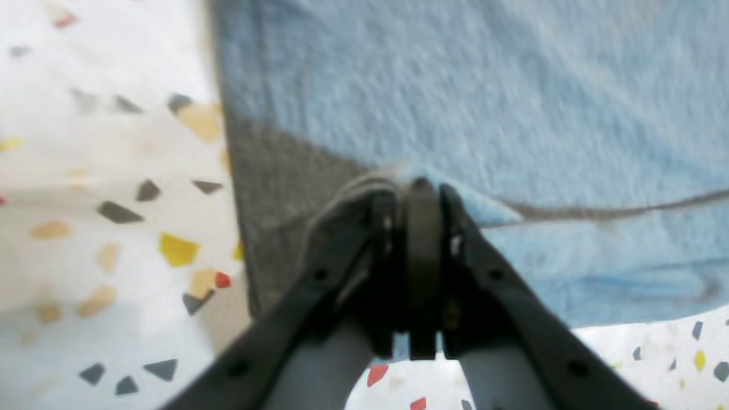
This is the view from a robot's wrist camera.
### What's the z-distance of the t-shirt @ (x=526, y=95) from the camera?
approx. 190 mm

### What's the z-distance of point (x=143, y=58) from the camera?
approx. 152 mm

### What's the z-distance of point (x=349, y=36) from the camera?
approx. 169 mm

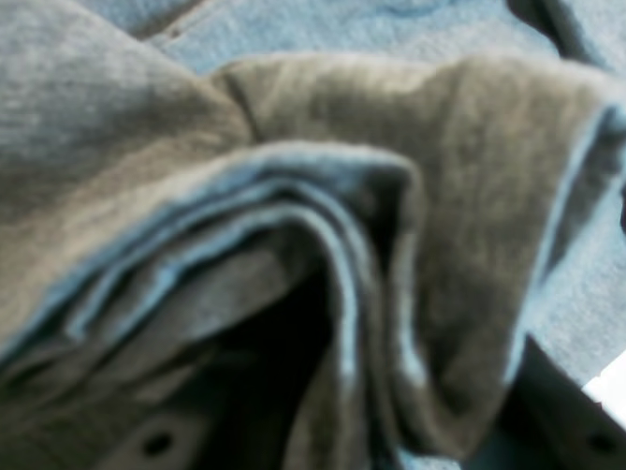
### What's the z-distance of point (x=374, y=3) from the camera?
approx. 168 mm

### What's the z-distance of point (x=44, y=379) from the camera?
approx. 93 mm

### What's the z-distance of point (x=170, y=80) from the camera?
approx. 114 mm

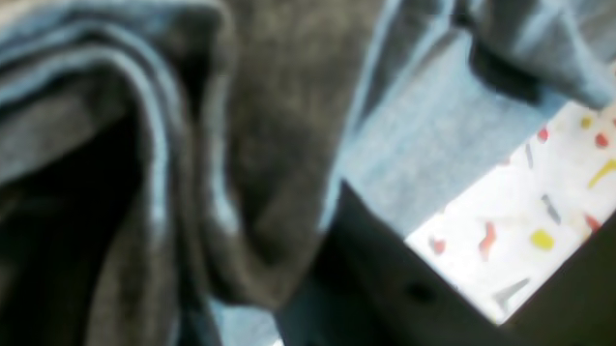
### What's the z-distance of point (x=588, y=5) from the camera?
approx. 307 mm

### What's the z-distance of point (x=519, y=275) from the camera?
approx. 279 mm

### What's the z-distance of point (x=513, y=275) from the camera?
approx. 277 mm

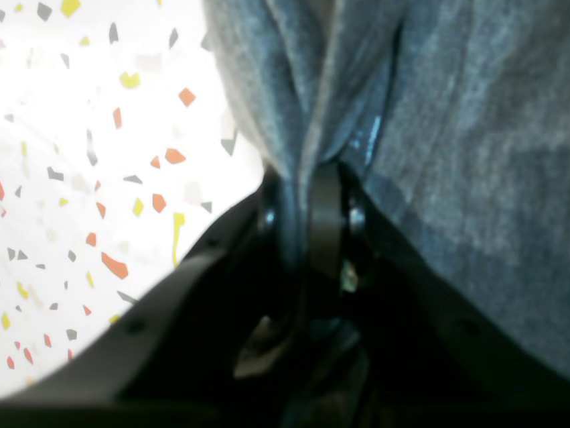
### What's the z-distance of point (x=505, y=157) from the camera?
approx. 101 mm

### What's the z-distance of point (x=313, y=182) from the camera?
approx. 100 mm

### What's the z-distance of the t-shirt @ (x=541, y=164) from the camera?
approx. 97 mm

